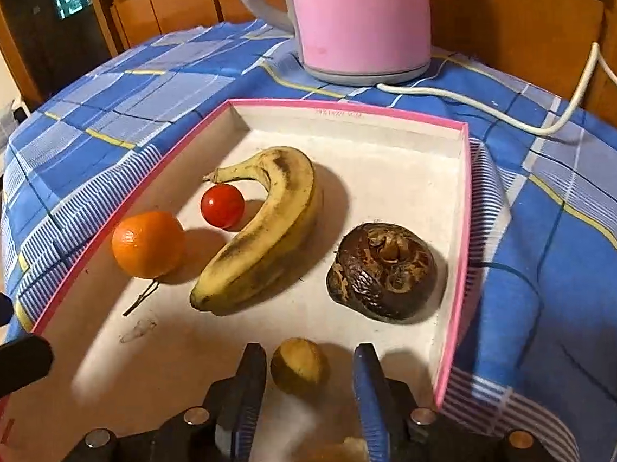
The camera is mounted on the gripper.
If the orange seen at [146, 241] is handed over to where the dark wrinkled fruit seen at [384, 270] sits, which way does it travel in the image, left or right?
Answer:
Right
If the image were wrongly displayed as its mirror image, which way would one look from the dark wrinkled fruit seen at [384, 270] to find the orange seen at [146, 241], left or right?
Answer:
Right
